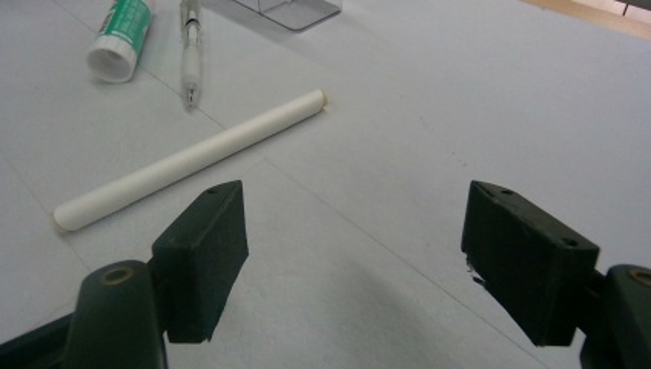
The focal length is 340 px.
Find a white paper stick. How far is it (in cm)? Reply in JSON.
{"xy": [106, 199], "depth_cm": 14.9}
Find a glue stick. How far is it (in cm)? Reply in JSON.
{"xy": [111, 59], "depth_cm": 20.2}
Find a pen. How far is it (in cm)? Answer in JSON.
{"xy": [191, 28], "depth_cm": 24.3}
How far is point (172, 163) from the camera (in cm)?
16.1
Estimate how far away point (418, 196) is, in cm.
16.9
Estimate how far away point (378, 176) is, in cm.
17.6
